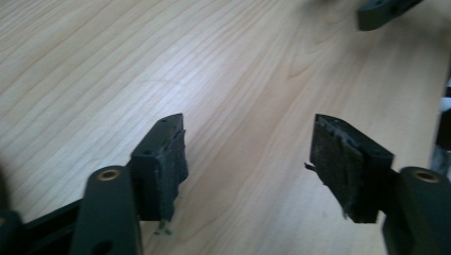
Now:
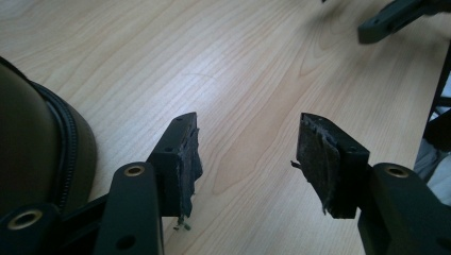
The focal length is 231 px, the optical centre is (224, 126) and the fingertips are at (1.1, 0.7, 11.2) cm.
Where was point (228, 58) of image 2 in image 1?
[199, 58]
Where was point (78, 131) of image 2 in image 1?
out of view
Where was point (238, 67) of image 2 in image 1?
[213, 69]
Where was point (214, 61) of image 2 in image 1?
[181, 62]
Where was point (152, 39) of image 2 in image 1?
[99, 36]
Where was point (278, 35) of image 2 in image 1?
[262, 27]
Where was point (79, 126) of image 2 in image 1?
out of view
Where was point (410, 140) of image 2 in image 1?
[422, 134]
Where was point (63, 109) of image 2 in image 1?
out of view
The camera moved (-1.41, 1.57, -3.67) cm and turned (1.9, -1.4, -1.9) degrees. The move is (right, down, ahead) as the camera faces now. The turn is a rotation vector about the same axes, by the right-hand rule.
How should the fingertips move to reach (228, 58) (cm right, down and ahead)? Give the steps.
Match in image 1: (199, 58)
Lens distortion: small
Without the rotation = (199, 58) rotated by (-1.9, 1.4, 1.9) degrees = (207, 66)
Parallax in x = 207 - 228 = -21 px
Pixels from centre = 207 - 224 = -17 px
Depth = (focal length * move right - pixels from centre * move ahead) / parallax = (231 * (-1.41) - (-17) * (-3.67)) / (-21) = (-325.71 - 62.39) / (-21) = -388.1 / (-21) = 18.5 cm
Right of the camera = (x - centre x) * depth / focal length = (228 - 224) * 18.5 / 231 = 0.3 cm
Down from the camera = (y - centre y) * depth / focal length = (58 - 126) * 18.5 / 231 = -5.4 cm
Offset = (right, down, depth) - fingertips = (0.3, -5.4, 18.5) - (1.1, 0.7, 11.2) = (-0.8, -6.1, 7.3) cm
Between the fingers? no
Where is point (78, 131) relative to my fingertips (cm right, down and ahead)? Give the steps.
Match in image 1: out of view, so can't triangulate
Estimated depth ~ 12.1 cm
Right of the camera = (x - centre x) * depth / focal length = (78 - 224) * 12.1 / 231 = -7.6 cm
Down from the camera = (y - centre y) * depth / focal length = (131 - 126) * 12.1 / 231 = 0.3 cm
Offset = (right, down, depth) - fingertips = (-7.6, 0.3, 12.1) - (1.1, 0.7, 11.2) = (-8.7, -0.4, 0.9) cm
Between the fingers? no
